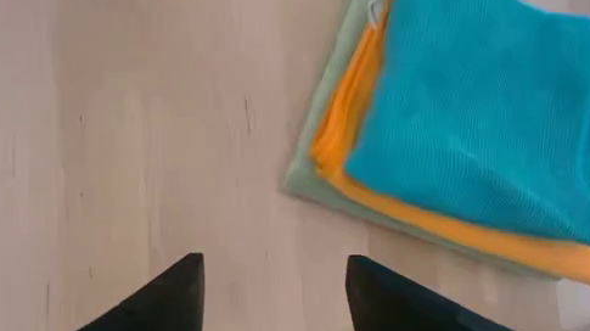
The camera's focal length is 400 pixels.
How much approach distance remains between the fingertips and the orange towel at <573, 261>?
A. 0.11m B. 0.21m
A

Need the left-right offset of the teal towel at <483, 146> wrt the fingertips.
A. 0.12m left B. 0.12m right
B

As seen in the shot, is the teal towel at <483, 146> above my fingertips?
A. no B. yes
B

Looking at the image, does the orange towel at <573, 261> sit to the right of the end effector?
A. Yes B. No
A

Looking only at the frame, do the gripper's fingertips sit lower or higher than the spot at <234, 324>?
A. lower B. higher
B

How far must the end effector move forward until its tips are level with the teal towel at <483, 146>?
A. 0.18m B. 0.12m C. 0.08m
B

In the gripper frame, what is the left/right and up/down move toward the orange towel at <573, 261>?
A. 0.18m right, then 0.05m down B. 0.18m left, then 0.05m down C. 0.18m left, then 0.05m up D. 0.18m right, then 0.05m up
A

